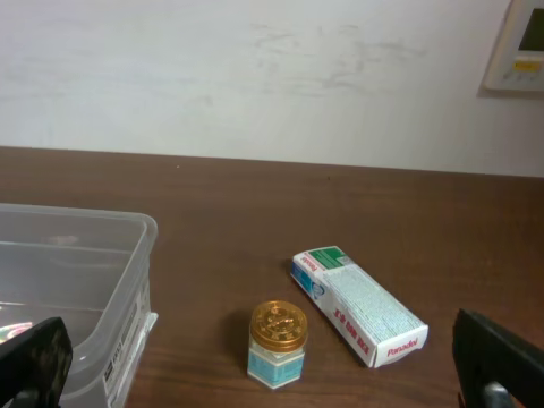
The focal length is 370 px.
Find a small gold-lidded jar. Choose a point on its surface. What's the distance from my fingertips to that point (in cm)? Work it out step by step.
Where the fingertips would meet: at (245, 338), depth ≈ 9.5 cm
Small gold-lidded jar: at (278, 326), depth ≈ 24.8 cm
Ahead = object depth − fingertip depth = 24.8 − 9.5 = 15.3 cm
Right of the fingertips ≈ 2.2 cm
Down from the fingertips ≈ 4.9 cm
Straight-line distance = √(ahead² + right² + down²) = √(15.3² + 2.2² + 4.9²) = 16.2 cm
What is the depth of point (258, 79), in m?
0.559
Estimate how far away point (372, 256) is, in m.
0.410
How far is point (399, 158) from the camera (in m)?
0.614
